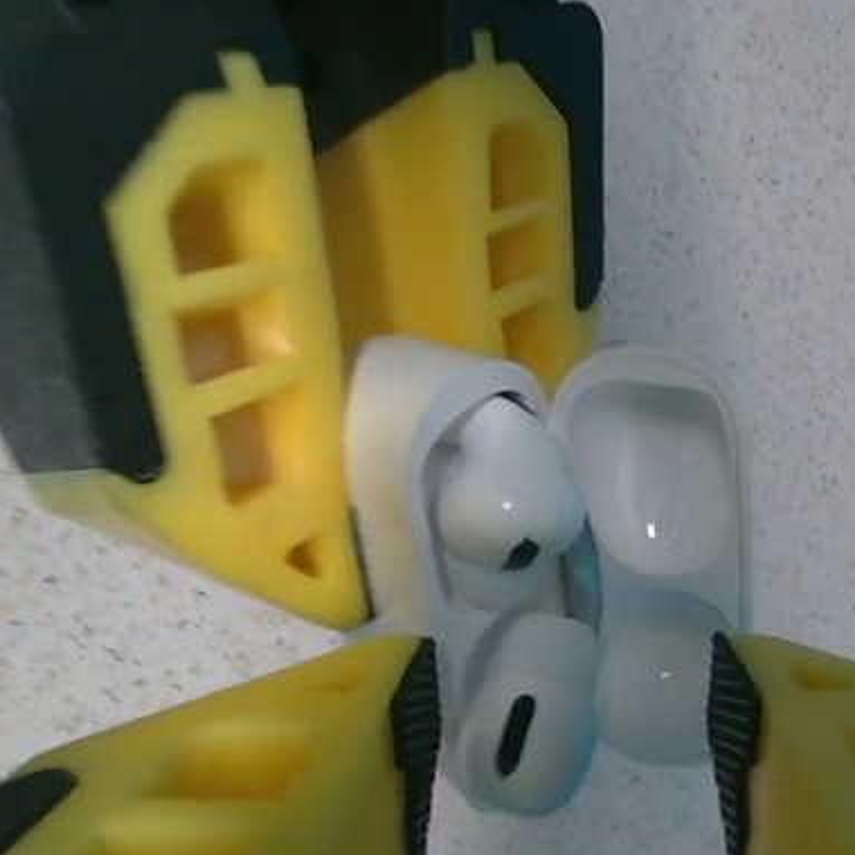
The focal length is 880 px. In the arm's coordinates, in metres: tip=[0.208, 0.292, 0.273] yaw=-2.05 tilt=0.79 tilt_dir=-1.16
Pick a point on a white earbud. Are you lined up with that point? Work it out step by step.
White earbud: pixel (507, 509)
Spot straight below the gripper: (541, 664)
Gap right in the picture ≈ -0.009 m
Gap up in the picture ≈ 0.018 m
Picture right, in the arm's axes = (cos(yaw), sin(yaw)) = (cos(-2.05), sin(-2.05)) = (-0.461, -0.887)
Picture up, in the arm's axes = (-sin(yaw), cos(yaw)) = (0.887, -0.461)
Move = gap right * picture right + gap up * picture up = -0.009 * (-0.461, -0.887) + 0.018 * (0.887, -0.461) = (0.020, 0.000) m
New position = tip + move = (0.208, 0.292) + (0.020, 0.000) = (0.228, 0.292) m
Distance to move = sqrt(0.020^2 + 0.000^2) = 0.02000 m
Lined up (within 0.02 m)? 0.02000 >= 0.02, so no
